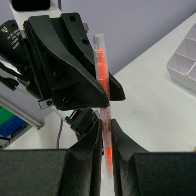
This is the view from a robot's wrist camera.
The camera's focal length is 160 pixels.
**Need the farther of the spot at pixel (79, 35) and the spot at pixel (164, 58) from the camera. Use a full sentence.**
From the camera's viewpoint, the farther of the spot at pixel (79, 35) and the spot at pixel (164, 58) is the spot at pixel (164, 58).

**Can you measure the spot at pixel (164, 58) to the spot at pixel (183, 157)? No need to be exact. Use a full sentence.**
The Euclidean distance from the spot at pixel (164, 58) to the spot at pixel (183, 157) measures 0.71 m.

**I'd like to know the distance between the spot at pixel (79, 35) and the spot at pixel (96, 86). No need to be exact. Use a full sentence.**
Measured point to point, the spot at pixel (79, 35) and the spot at pixel (96, 86) are 0.08 m apart.

